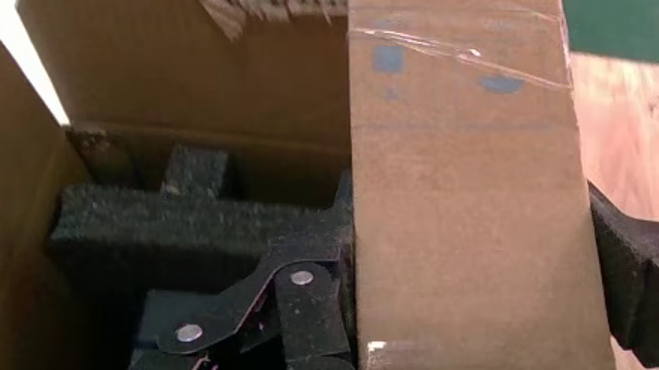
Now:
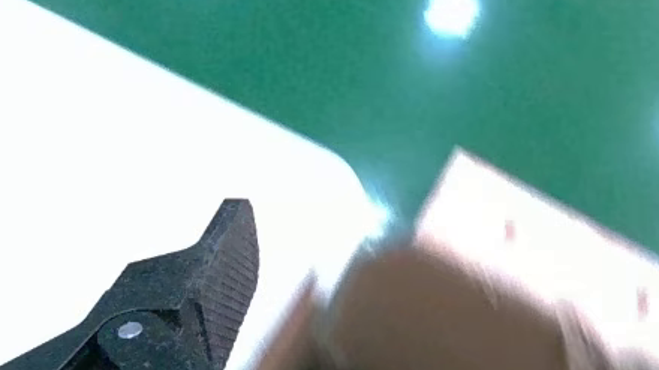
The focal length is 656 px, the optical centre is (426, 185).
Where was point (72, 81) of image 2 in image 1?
out of view
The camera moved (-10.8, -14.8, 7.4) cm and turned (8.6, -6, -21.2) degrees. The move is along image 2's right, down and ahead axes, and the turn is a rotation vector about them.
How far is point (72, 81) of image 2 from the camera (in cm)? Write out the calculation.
In image 1: out of view, so can't triangulate
Depth ≈ 50.7 cm
